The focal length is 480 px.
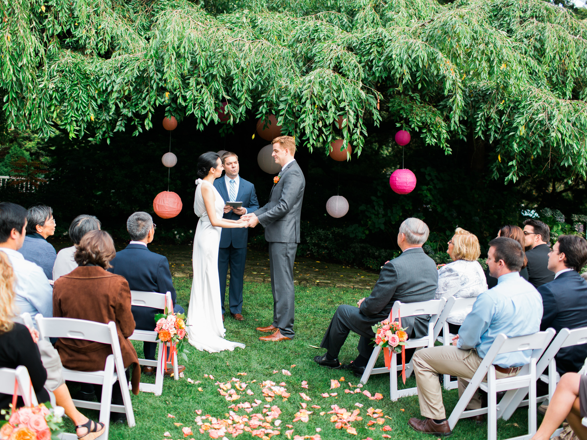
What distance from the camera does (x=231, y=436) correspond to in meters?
3.07

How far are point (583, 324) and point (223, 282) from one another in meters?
3.67

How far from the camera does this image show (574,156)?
7.27m

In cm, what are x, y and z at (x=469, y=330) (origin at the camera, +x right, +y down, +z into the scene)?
(116, 73, 315)

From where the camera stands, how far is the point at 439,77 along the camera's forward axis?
6.90 m

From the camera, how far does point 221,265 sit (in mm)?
5707

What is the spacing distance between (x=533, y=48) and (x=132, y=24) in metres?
6.70

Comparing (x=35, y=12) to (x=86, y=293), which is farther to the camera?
(x=35, y=12)

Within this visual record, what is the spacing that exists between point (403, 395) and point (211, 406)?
4.91ft

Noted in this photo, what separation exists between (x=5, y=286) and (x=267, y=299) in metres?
4.73

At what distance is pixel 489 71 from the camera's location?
718cm

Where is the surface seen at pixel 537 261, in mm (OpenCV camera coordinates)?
(2278, 390, 4486)

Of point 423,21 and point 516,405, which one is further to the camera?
point 423,21

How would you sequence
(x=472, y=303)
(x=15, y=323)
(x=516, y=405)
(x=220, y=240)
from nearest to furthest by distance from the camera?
(x=15, y=323), (x=516, y=405), (x=472, y=303), (x=220, y=240)

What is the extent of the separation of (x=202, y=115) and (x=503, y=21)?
18.5 ft

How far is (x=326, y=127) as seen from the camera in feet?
21.8

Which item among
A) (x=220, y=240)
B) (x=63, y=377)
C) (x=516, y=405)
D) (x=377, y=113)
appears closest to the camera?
(x=63, y=377)

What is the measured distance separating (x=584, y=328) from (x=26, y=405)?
10.3 ft

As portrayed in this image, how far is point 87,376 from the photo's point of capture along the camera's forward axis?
2855 millimetres

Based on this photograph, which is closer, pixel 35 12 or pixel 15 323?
pixel 15 323

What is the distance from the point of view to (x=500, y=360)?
3087 mm

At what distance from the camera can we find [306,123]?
634 cm

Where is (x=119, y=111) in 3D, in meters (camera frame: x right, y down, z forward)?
(-2.72, -1.69, 7.39)
